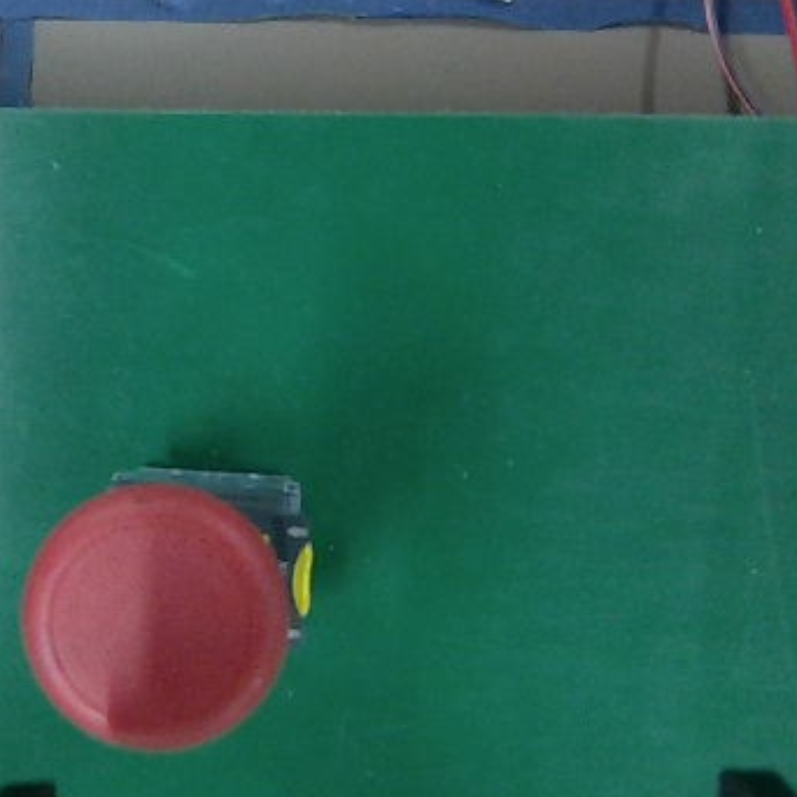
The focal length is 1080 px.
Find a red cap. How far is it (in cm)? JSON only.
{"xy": [152, 611], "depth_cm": 15.6}
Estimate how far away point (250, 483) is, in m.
0.22
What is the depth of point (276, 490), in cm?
21.9
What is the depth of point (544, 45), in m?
0.28
